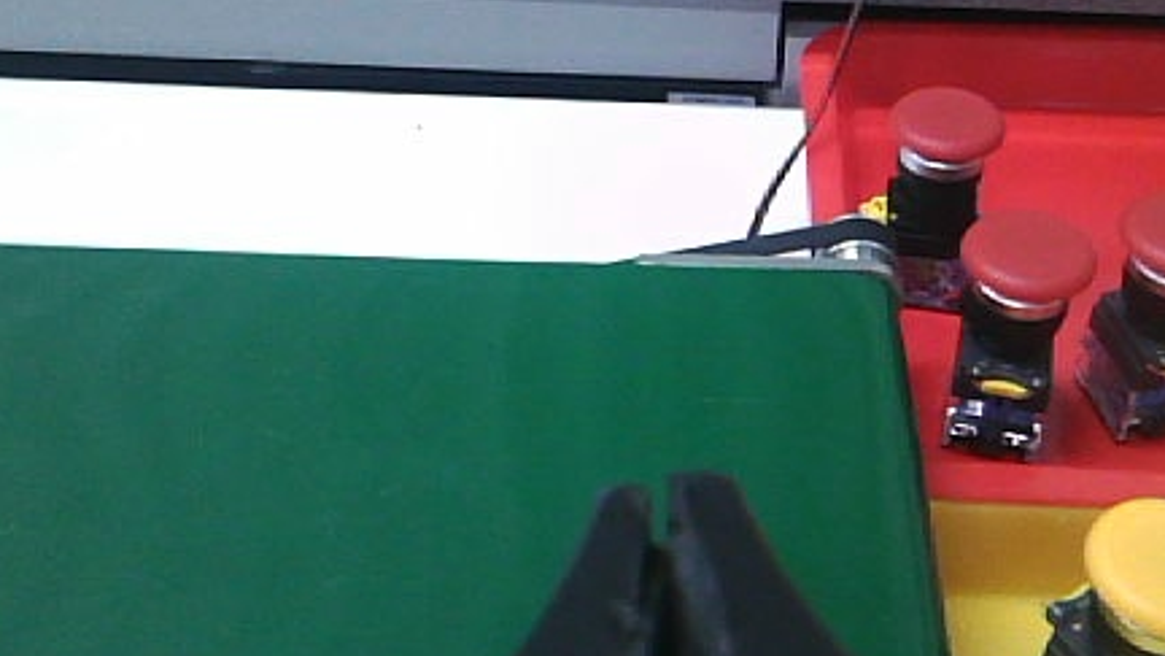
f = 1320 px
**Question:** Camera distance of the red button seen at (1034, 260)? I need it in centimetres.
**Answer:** 38.3

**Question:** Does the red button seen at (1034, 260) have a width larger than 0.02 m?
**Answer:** yes

